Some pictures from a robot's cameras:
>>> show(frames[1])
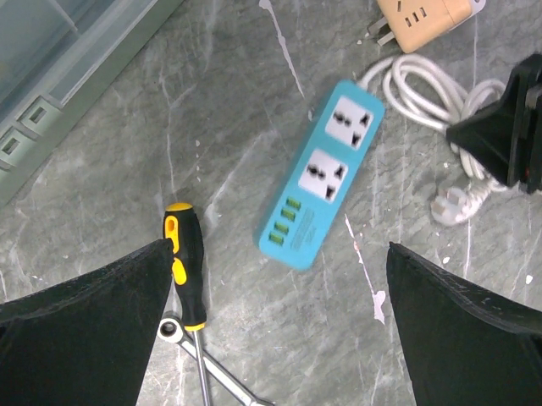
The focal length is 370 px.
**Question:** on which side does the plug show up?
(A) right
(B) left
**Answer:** A

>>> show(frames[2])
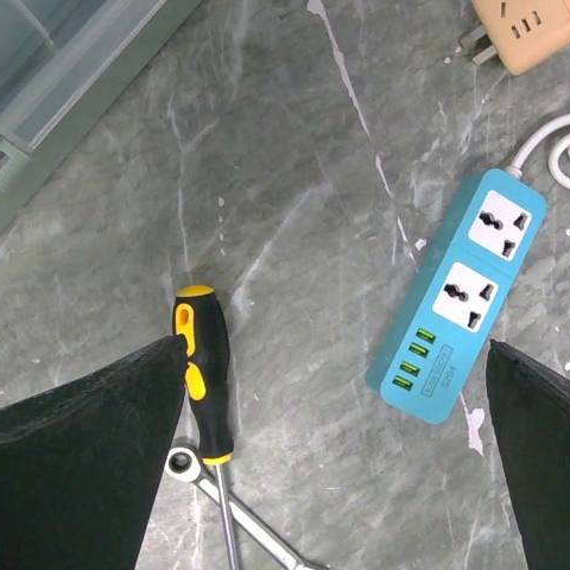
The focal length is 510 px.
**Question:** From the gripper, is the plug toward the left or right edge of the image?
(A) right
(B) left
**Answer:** A

